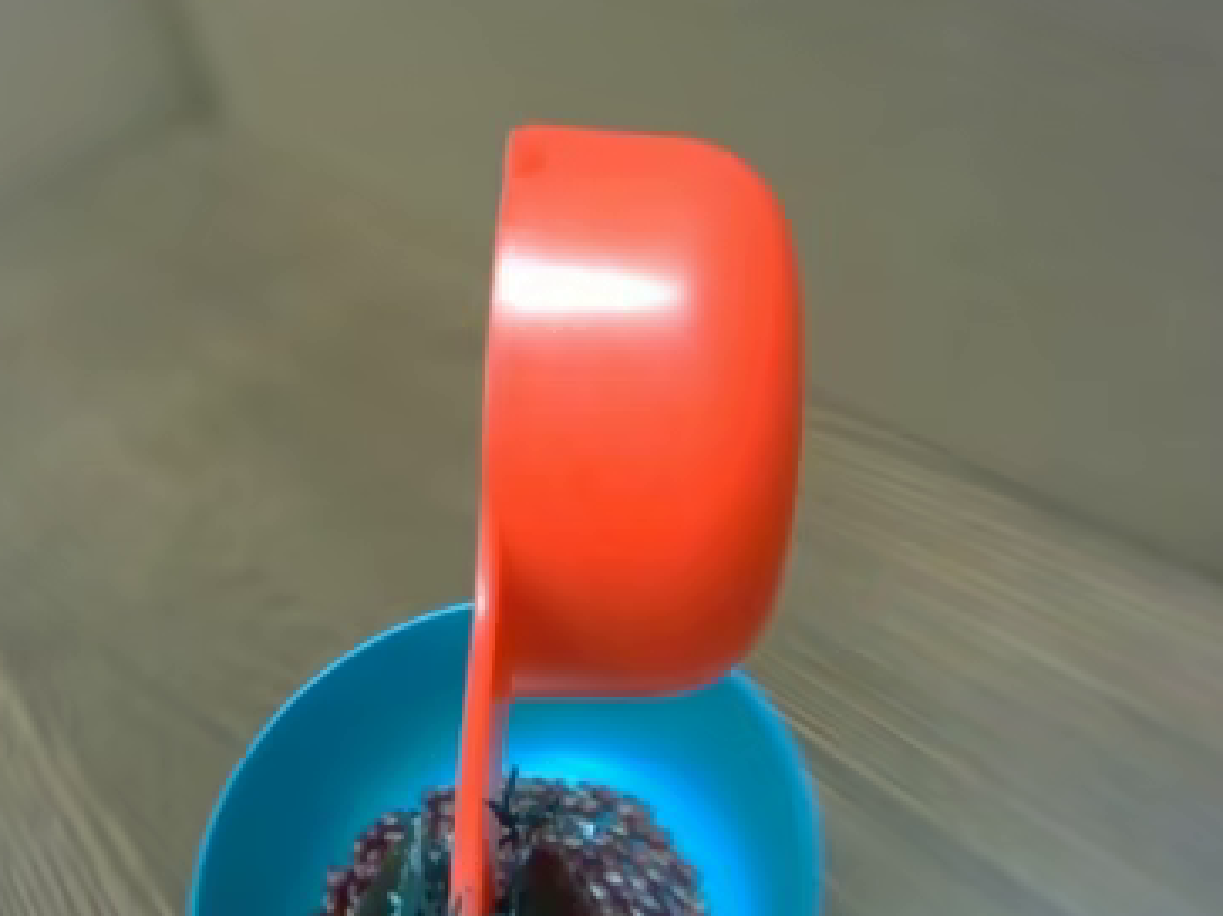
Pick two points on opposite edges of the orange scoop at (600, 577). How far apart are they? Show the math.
True size ≈ 2.8 cm
Endpoints: (481, 569), (774, 589)
Size in the image = √((774 - 481)² + (589 - 569)²) = 294 px
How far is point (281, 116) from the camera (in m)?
0.831
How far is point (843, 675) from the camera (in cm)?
43.0
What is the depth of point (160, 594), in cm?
53.6
